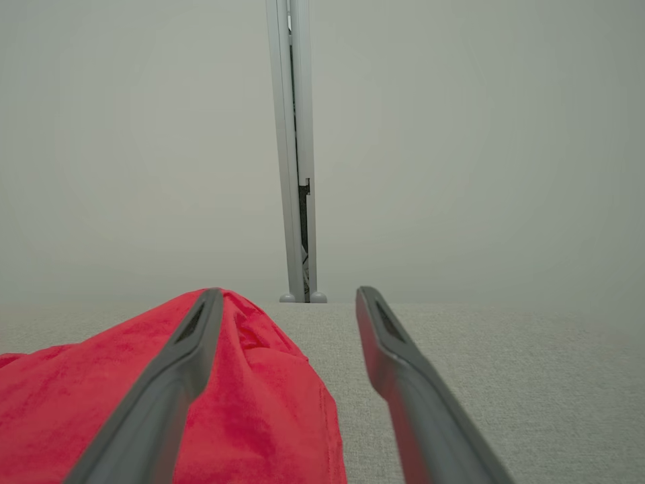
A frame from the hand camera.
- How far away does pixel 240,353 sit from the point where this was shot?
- I'd say 27.5 cm.
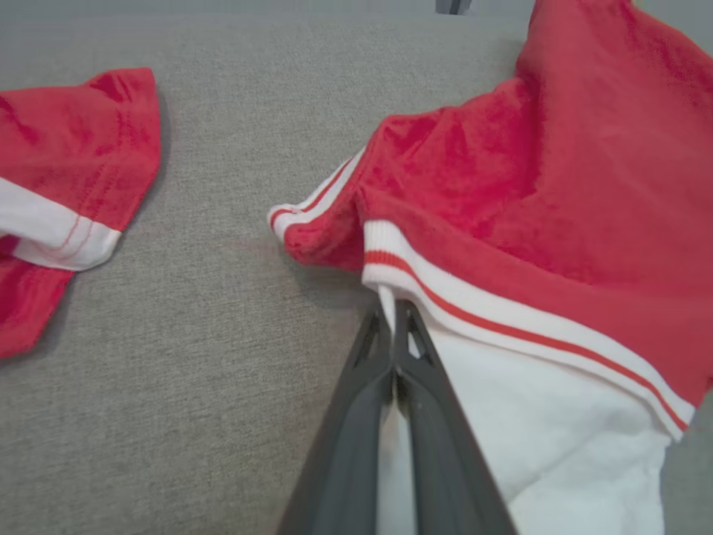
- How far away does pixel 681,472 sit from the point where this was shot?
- I'd say 13.5 cm.
